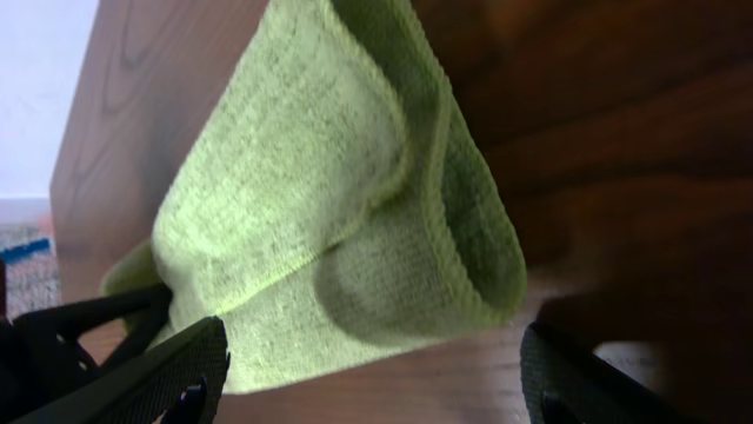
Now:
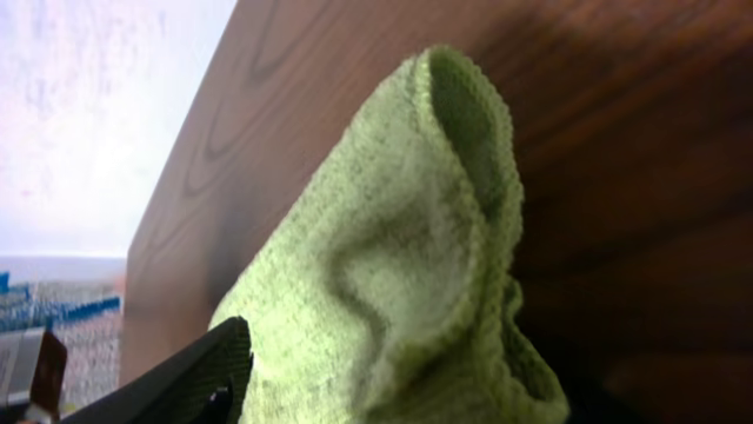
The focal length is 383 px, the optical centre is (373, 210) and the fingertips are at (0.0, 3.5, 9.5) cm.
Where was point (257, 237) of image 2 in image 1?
[187, 137]
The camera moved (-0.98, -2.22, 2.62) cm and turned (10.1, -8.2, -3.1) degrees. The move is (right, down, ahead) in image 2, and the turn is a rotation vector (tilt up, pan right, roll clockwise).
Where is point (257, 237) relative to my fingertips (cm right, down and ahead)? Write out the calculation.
Match in image 1: (187, 137)
Lens distortion: small
With the camera's turn undone = (187, 137) rotated by (-10.1, 8.2, 3.1) degrees = (256, 200)
Parallax in y = 200 - 237 = -37 px
Pixels from centre = 200 - 210 = -10 px
Depth = (focal length * move down - pixels from centre * move ahead) / parallax = (383 * (-2.22) - (-10) * 2.62) / (-37) = (-850.26 - (-26.2)) / (-37) = -824.06 / (-37) = 22.3 cm
Right of the camera = (x - centre x) * depth / focal length = (257 - 373) * 22.3 / 383 = -6.8 cm
Down from the camera = (y - centre y) * depth / focal length = (237 - 210) * 22.3 / 383 = 1.6 cm
Offset = (right, down, depth) - fingertips = (-6.8, 1.6, 22.3) - (0.0, 3.5, 9.5) = (-6.8, -1.9, 12.8) cm
Between the fingers? no
